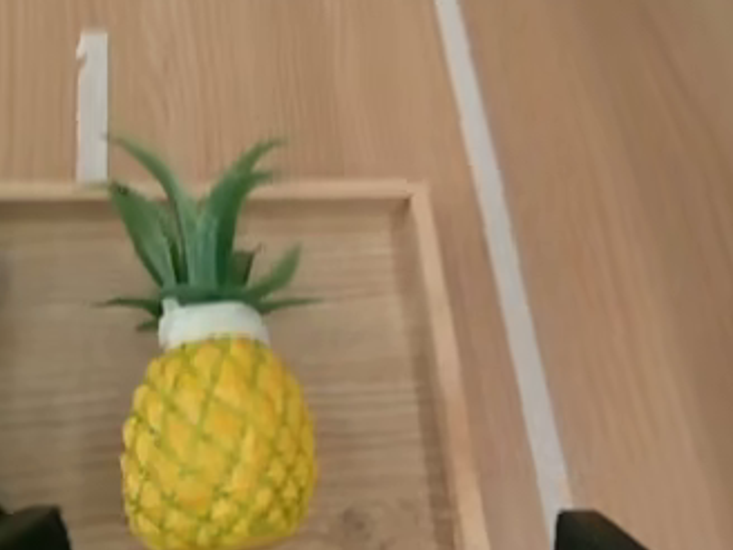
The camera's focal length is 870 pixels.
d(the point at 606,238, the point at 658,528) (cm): 19.2
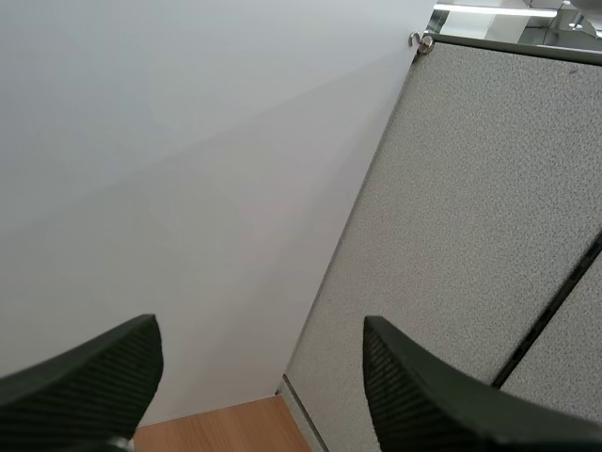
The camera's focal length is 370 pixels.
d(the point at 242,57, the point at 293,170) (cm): 14.7
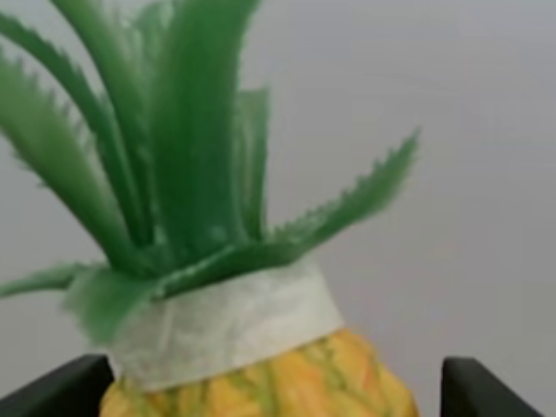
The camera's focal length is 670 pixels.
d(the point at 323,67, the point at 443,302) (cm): 13.2
